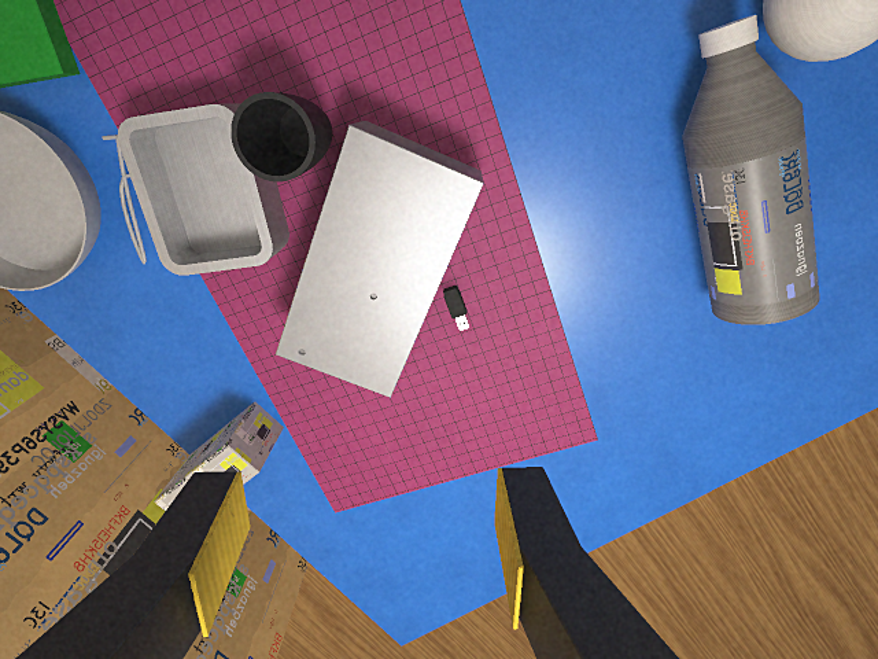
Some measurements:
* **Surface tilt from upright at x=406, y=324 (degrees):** 90
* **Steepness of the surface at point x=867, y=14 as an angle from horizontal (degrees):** 25
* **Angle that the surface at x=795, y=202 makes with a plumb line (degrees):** 68
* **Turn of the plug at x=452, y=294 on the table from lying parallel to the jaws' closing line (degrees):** 69
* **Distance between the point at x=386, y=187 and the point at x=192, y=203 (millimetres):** 160
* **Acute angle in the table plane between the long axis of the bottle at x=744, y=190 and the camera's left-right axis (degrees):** 71
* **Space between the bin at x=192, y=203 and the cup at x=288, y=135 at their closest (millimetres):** 6
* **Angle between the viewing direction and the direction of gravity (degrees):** 23
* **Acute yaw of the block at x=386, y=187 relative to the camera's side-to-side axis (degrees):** 68
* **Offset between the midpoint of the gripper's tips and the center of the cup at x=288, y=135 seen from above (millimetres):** 107
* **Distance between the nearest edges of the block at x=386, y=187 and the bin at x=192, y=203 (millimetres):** 26
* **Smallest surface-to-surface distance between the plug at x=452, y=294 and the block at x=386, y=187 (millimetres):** 9
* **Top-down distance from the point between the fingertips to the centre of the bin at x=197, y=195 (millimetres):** 160
